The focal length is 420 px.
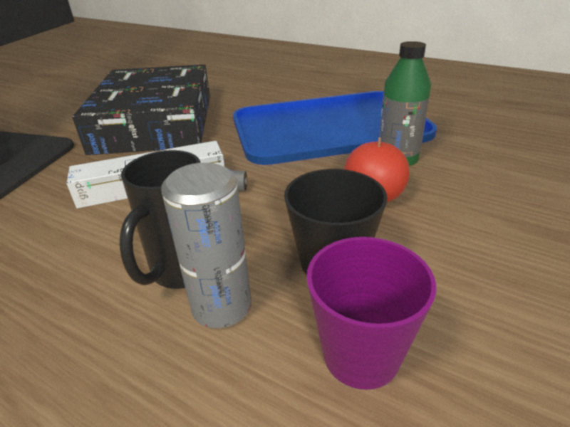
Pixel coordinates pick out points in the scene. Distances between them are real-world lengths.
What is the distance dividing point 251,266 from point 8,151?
1.480ft

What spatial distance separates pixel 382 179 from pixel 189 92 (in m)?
0.353

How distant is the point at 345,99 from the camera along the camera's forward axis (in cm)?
75.5

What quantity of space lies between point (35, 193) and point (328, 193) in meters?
0.386

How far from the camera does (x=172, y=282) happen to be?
1.279ft

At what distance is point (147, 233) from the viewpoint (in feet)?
1.179

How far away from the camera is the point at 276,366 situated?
0.323m

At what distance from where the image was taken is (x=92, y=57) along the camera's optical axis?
3.507ft

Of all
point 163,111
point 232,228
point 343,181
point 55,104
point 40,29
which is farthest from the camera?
point 55,104

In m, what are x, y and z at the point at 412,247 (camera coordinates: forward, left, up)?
(0.430, -0.130, -0.035)

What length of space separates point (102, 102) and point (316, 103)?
35.2cm

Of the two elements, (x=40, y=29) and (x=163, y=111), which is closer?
(x=163, y=111)

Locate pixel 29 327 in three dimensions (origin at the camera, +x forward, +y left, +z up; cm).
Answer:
(36.3, 22.1, -9.8)

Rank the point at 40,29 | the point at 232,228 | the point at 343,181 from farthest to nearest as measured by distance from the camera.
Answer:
1. the point at 40,29
2. the point at 343,181
3. the point at 232,228

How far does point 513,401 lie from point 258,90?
0.686 m

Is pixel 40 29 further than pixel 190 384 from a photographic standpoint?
Yes

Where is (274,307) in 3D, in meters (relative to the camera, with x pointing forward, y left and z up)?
(0.371, 0.009, -0.084)

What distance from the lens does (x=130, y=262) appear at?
0.332 meters

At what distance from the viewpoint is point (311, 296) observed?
27.2cm

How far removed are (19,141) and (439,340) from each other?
65.3 centimetres

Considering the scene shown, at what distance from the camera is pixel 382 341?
0.257 meters

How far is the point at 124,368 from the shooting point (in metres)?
0.327
